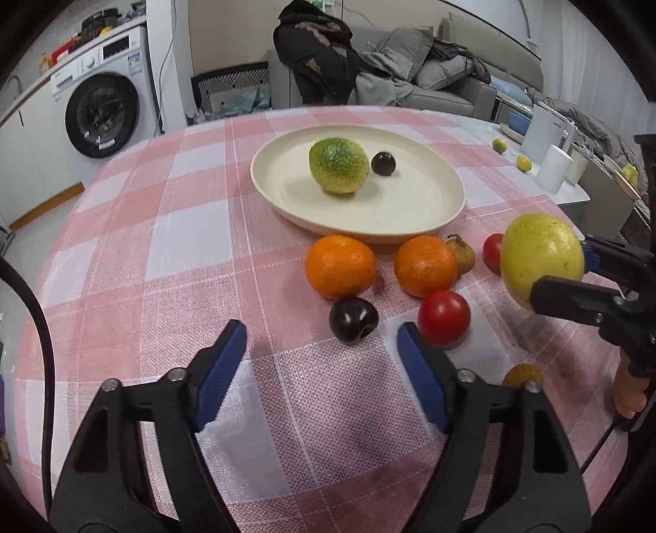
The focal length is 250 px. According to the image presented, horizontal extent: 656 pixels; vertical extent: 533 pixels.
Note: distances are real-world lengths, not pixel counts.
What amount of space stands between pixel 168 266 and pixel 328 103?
105.8cm

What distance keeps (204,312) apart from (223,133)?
308mm

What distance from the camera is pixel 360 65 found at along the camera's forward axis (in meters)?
0.959

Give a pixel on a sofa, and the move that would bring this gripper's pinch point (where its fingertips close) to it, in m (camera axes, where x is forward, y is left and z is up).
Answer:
(445, 102), offset (0.986, -0.712, 0.929)

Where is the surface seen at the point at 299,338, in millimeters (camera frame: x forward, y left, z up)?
(136, 13, -45)

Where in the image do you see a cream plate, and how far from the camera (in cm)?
[410, 205], 21.7 cm

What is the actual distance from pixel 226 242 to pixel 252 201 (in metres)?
0.053

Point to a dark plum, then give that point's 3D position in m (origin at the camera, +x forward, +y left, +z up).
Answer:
(383, 163), at (0.239, -0.063, 0.096)

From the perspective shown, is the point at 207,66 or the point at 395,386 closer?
the point at 395,386

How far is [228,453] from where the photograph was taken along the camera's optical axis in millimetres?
89

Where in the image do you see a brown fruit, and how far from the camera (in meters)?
(463, 254), 0.154 meters

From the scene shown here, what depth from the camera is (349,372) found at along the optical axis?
123 mm

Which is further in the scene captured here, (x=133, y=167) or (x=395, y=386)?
(x=133, y=167)

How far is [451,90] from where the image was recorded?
1286 mm

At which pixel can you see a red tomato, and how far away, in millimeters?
(444, 317), 116 millimeters

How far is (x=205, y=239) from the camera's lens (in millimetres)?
185

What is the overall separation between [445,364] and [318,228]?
115 millimetres

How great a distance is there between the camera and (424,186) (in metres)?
0.239

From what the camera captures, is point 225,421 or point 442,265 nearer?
point 225,421

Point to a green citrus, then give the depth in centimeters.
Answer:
[338,165], 19.2 centimeters

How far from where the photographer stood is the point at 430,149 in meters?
0.249

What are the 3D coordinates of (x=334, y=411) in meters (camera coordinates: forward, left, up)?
(0.109, -0.006, -0.076)

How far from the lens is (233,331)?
10.0cm
